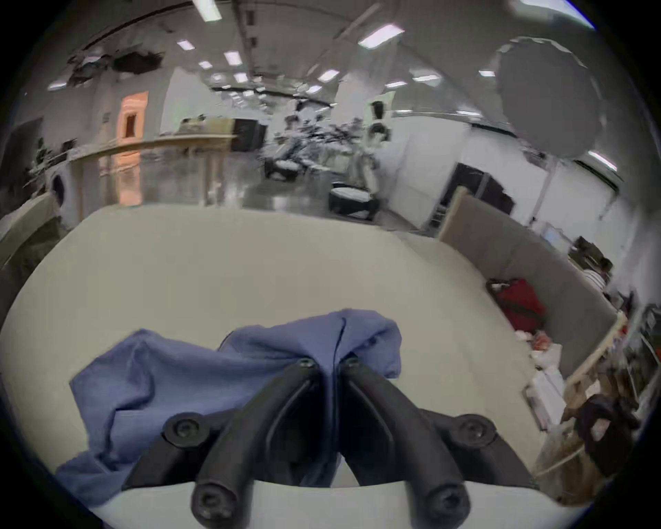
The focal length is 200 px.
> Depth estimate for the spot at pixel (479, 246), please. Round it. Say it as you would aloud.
Eighty-six centimetres.
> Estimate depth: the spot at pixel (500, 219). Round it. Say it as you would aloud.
Seventy-three centimetres.
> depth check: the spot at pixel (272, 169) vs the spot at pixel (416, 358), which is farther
The spot at pixel (272, 169).
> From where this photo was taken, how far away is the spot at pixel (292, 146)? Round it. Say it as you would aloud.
Three hundred ten centimetres.
